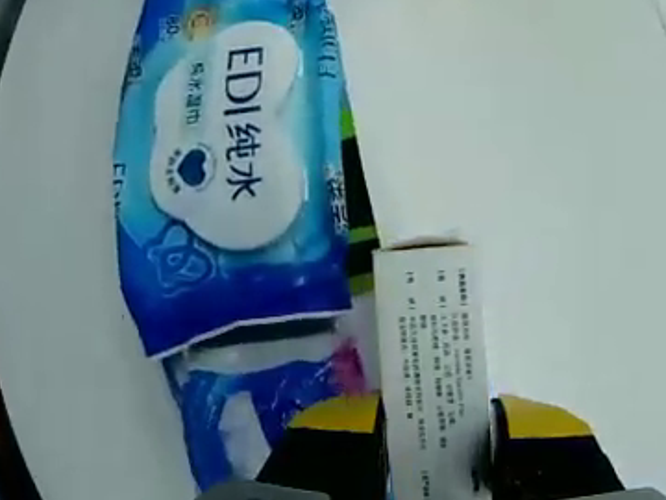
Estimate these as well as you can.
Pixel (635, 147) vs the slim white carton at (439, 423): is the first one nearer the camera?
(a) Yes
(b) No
(b)
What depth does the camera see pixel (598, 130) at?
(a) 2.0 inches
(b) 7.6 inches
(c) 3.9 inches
(b)
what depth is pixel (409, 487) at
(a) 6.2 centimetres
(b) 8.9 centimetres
(b)
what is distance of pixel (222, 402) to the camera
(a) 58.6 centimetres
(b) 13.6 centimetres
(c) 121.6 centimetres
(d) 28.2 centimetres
(b)
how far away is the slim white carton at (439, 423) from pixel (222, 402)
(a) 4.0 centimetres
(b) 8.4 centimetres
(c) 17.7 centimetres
(b)
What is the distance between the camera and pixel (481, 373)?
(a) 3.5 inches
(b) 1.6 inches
(a)
